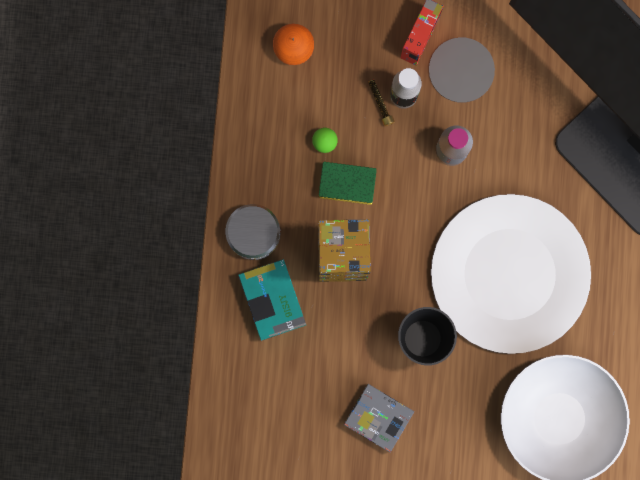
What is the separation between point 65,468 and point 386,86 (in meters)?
1.321

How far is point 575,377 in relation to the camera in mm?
2374

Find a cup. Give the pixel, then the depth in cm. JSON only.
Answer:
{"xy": [427, 336], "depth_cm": 239.1}

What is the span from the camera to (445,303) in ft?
7.822

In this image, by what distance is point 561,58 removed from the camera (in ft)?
7.655

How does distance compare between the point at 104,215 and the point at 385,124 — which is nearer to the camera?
the point at 385,124

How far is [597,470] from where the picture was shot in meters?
2.326

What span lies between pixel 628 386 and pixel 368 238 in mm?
500

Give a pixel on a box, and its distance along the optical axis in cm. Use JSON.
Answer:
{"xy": [344, 250], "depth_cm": 222.1}

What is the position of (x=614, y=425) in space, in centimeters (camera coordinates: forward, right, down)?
(235.3, 45.4, 28.6)

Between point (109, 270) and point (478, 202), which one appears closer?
point (478, 202)

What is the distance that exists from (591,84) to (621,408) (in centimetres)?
49.7

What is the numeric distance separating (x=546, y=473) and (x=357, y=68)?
70.0 cm

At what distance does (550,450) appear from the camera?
2.372 metres

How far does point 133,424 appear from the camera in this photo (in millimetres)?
3320

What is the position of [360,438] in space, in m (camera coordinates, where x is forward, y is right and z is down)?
(2.379, 0.063, 0.309)

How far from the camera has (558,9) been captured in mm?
2166

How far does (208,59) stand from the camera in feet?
11.160
